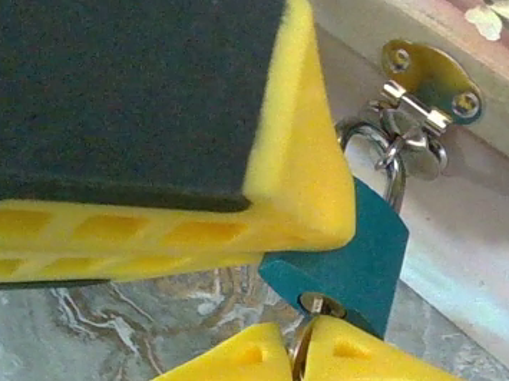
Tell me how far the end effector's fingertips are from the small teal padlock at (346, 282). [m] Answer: 0.015 m
